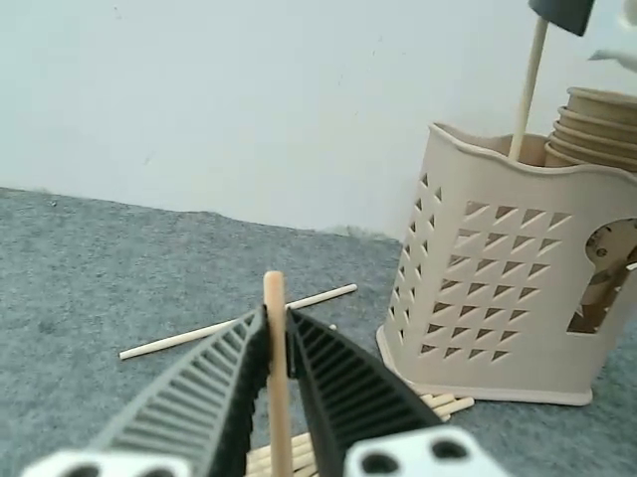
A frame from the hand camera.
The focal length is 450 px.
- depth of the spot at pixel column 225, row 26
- around 43.7 cm
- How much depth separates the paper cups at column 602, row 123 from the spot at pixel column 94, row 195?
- around 27.3 cm
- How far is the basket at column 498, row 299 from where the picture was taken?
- around 27.1 cm
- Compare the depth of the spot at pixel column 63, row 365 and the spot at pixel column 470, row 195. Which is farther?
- the spot at pixel column 63, row 365
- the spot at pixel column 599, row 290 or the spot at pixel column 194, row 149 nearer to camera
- the spot at pixel column 599, row 290
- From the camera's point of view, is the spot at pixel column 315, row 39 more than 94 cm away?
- nope
